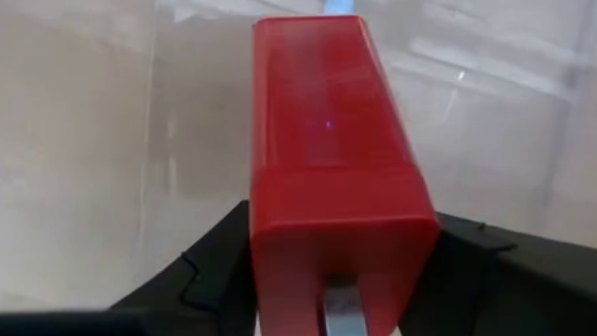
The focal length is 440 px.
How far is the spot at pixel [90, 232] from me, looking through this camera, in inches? Its depth is about 5.9 in.
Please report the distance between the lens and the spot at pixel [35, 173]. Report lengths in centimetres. Roughly 14.2 cm.
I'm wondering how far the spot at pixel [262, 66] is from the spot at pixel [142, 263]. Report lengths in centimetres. Just about 9.8 cm.
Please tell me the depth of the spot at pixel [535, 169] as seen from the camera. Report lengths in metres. Approximately 0.166 m.
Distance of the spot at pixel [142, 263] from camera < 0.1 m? no
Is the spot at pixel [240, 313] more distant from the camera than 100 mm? no
